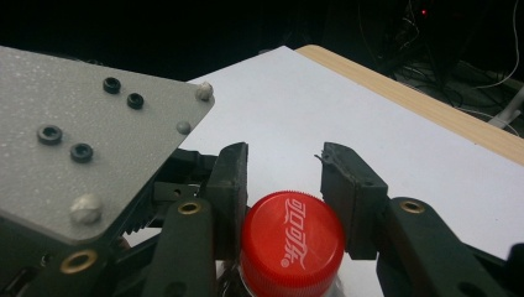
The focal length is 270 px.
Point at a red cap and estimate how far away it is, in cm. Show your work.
Position in the image: (292, 254)
Endpoints: (242, 243), (342, 243)
Span in the image = 342 - 242 = 100 px
Actual span: about 2.7 cm
Depth = focal length * actual span / span in the image = 270 * 2.7 / 100 = 7.3 cm
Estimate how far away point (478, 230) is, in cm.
27.7
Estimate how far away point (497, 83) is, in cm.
154.8
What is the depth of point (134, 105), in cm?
7.5
